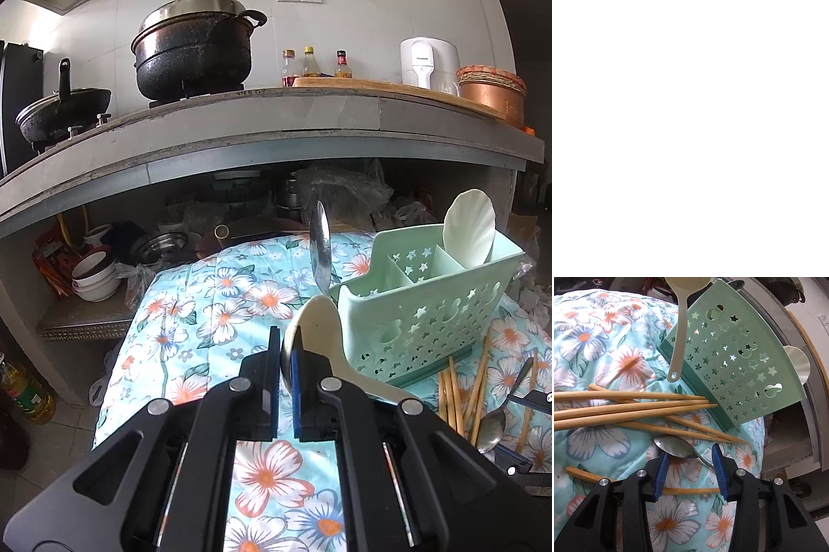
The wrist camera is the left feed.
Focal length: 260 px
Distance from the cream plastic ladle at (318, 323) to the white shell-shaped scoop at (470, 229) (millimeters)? roughly 187 millimeters
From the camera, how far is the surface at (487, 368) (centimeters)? It's roughly 20.4 centimeters from the lens.
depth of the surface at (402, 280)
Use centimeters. 18.8 centimeters from the camera.
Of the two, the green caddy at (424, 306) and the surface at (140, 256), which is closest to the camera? The green caddy at (424, 306) is nearer.
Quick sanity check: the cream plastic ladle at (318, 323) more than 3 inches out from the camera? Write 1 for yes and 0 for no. 1
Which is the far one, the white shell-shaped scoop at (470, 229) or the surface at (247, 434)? The white shell-shaped scoop at (470, 229) is the more distant one.
